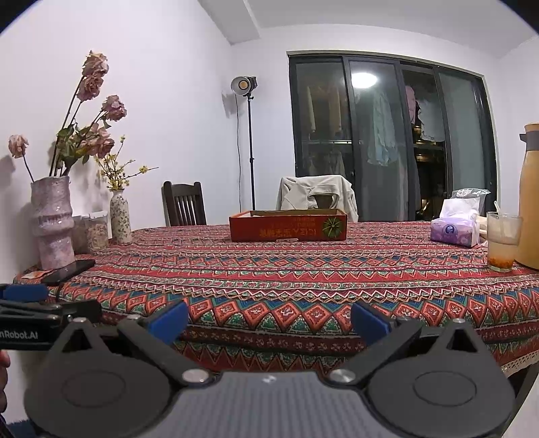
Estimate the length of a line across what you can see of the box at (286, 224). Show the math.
Physical span ≈ 31.7 cm
Edges: (230, 225), (346, 224)
Apparent span = √((346 − 230)² + (225 − 224)²) = 116 px
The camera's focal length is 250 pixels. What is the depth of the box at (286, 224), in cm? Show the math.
Depth = focal length × physical span / apparent span = 250 × 31.7 / 116 = 68.3 cm
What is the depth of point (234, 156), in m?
2.103
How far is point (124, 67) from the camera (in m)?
0.773
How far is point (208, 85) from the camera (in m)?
1.634
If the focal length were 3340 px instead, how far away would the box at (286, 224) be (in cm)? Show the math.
Depth = focal length × physical span / apparent span = 3340 × 31.7 / 116 = 912.7 cm
